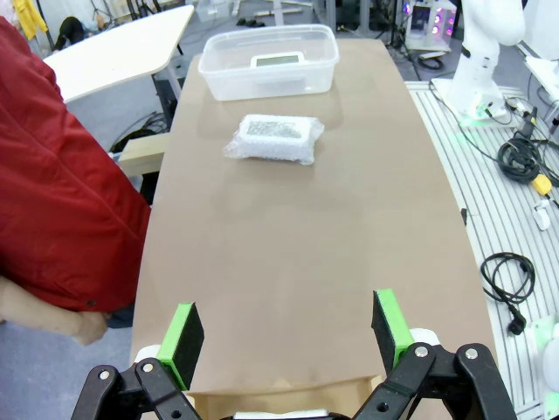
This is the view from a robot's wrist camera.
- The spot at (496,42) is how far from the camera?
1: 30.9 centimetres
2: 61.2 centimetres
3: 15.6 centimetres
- 2
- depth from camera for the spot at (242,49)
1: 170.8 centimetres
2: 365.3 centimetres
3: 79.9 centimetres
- 3
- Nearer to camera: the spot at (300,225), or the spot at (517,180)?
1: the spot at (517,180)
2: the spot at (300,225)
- 2
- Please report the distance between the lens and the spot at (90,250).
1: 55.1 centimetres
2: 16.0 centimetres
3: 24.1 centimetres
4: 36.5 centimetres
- 1
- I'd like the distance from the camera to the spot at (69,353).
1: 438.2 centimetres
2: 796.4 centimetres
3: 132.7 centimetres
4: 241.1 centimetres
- 3
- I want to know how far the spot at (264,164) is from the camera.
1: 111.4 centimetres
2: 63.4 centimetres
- 2
